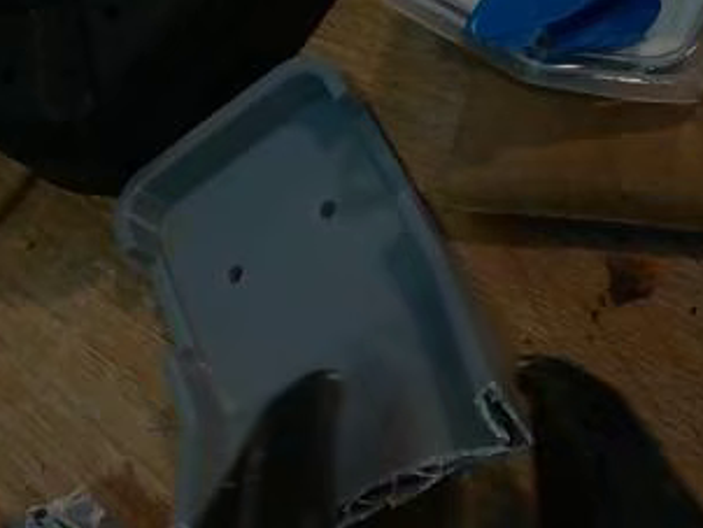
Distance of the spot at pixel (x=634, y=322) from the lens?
Approximately 5.3 in
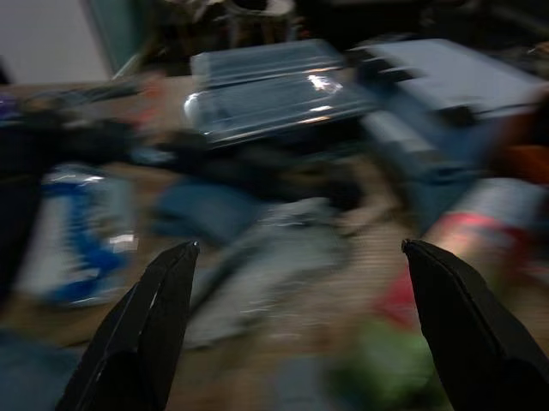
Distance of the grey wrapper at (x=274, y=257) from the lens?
Approximately 7.8 in
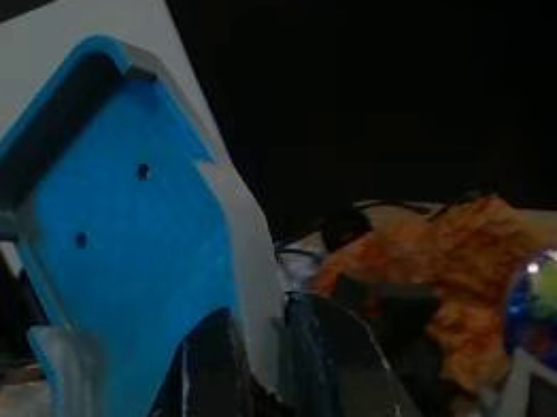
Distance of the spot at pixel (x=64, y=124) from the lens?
Approximately 7.5 in
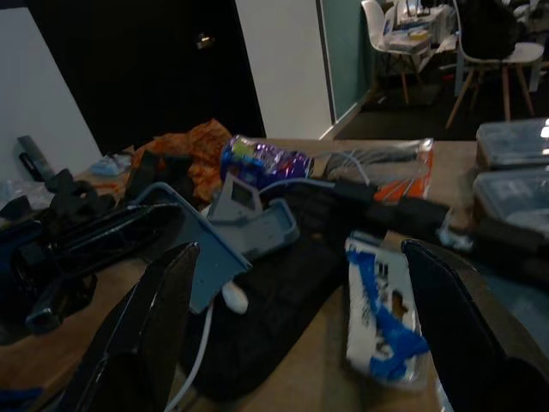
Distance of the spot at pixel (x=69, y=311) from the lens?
Approximately 7.3 in
